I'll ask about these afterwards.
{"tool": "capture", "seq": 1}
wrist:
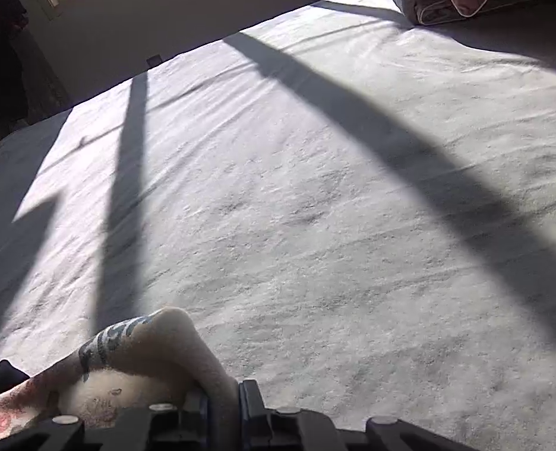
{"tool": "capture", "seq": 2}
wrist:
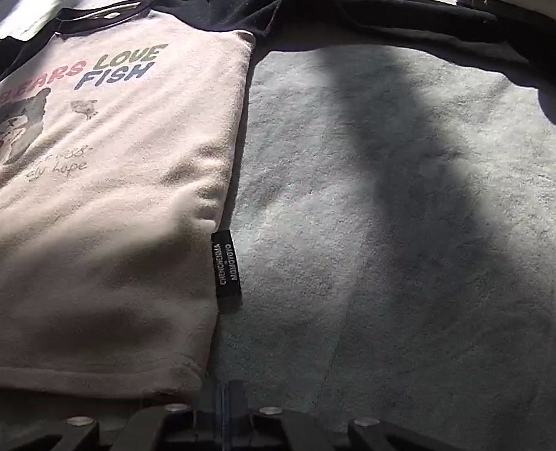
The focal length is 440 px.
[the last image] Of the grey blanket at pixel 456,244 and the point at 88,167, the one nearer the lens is the grey blanket at pixel 456,244.
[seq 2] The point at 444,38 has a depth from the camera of 30.1 cm.
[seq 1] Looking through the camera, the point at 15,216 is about 77.8 cm away.
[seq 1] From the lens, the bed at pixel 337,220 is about 40.1 cm away.
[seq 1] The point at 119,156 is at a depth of 78.1 cm.
